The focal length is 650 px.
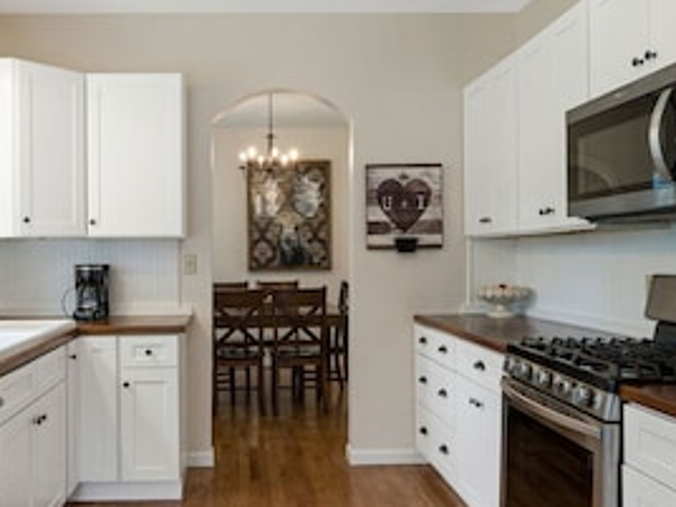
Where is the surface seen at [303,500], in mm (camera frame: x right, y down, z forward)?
(-200, 1259, 3309)

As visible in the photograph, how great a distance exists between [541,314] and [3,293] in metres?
3.02

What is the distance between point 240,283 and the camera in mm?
6588

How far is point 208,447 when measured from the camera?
3.72 m

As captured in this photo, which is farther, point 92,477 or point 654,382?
point 92,477

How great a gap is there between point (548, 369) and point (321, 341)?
3077mm

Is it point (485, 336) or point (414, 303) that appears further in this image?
point (414, 303)

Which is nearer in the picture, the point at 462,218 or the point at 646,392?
the point at 646,392

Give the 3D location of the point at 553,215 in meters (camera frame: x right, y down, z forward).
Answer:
(0.89, -0.16, 2.96)

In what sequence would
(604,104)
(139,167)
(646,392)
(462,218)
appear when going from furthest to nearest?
(462,218), (139,167), (604,104), (646,392)

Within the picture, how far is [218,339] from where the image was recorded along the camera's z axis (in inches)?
207

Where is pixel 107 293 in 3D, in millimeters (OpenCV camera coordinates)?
(-1330, 231, 3512)

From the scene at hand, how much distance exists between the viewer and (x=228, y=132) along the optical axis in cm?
700

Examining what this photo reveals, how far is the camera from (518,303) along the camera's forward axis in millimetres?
3803

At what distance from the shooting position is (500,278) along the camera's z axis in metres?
4.04

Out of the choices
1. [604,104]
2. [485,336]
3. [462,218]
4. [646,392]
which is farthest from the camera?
[462,218]

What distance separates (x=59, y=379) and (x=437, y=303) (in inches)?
88.1

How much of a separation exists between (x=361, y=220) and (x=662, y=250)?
1647mm

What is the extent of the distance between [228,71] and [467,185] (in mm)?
1568

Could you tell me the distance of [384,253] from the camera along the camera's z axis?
398cm

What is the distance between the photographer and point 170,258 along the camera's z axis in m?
3.70

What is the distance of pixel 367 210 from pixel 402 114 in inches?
24.4

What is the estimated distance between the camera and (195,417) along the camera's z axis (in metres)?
3.71
